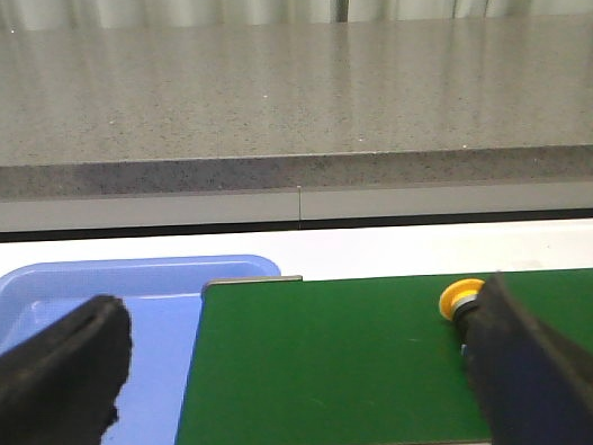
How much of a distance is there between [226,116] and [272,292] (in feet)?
1.069

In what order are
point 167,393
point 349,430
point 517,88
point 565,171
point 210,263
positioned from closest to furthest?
1. point 349,430
2. point 167,393
3. point 210,263
4. point 565,171
5. point 517,88

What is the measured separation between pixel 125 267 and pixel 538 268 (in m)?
0.407

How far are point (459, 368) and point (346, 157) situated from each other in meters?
0.287

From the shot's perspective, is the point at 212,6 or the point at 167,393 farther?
the point at 212,6

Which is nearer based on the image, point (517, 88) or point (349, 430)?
point (349, 430)

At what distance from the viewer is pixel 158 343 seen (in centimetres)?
48.4

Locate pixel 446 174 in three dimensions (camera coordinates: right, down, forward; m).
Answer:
(0.164, -0.053, 0.602)

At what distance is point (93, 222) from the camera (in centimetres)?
63.2

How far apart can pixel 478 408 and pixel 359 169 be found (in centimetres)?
31.6

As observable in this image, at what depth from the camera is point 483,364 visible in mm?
106

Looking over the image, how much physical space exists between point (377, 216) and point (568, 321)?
27.5cm

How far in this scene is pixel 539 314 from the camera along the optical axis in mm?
396

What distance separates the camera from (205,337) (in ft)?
1.297

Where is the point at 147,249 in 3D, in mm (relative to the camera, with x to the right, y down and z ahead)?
(-162, 29, 607)

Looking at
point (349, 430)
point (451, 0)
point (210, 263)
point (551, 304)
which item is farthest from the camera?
point (451, 0)

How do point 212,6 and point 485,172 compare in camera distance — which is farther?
point 212,6

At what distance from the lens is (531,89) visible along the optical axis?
0.742m

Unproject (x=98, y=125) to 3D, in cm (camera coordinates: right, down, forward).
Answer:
(-24.0, -11.8, 67.4)

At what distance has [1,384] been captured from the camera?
0.075 m

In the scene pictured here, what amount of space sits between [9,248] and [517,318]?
637mm

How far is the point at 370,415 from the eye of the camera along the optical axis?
330 millimetres

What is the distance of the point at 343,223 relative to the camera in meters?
0.641
